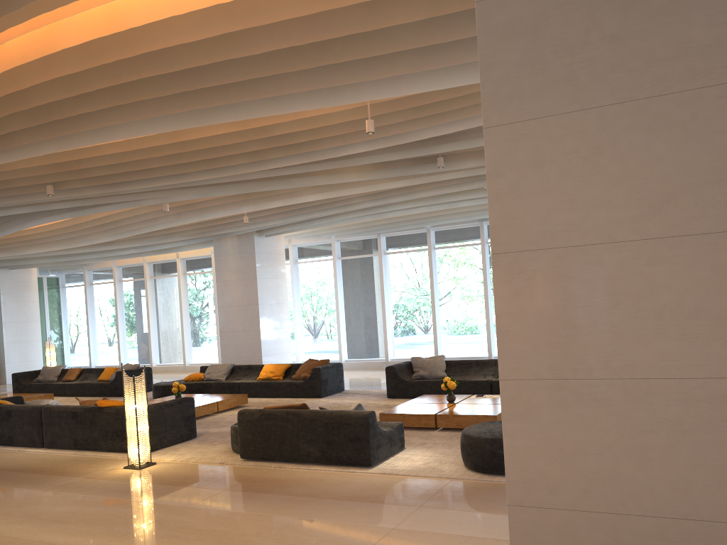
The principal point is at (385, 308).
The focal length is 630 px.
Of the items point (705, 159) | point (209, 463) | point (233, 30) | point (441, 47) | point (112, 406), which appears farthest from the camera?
point (112, 406)

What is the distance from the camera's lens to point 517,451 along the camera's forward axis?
310 centimetres

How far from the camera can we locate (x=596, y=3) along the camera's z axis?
2.87 m

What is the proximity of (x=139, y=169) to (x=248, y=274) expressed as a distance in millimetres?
6661

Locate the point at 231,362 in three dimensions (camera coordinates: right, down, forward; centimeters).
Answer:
(-376, 131, 1543)

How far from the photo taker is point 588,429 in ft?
9.67

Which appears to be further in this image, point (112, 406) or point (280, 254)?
point (280, 254)

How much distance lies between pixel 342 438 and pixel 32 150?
4.55 meters

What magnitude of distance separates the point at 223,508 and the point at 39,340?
58.1ft

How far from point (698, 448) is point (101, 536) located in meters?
4.34

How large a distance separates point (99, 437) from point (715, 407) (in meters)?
7.47

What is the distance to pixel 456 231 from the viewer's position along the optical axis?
51.3ft

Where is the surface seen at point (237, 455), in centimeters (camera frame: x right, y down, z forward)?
(-173, 172, 738)

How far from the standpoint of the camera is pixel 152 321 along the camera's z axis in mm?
19976

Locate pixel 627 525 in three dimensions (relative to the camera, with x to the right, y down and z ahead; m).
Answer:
(1.11, 0.99, 2.89)

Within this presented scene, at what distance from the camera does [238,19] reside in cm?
482

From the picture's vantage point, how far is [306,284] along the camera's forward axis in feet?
57.6

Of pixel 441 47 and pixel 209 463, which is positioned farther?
pixel 209 463

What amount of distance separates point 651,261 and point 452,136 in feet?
17.2

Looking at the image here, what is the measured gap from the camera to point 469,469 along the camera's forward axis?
20.0 ft

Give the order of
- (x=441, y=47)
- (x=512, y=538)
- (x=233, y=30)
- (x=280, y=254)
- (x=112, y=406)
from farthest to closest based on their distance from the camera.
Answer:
(x=280, y=254) > (x=112, y=406) > (x=441, y=47) > (x=233, y=30) > (x=512, y=538)

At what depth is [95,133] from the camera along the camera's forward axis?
646 cm

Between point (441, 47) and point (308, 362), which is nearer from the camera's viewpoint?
point (441, 47)
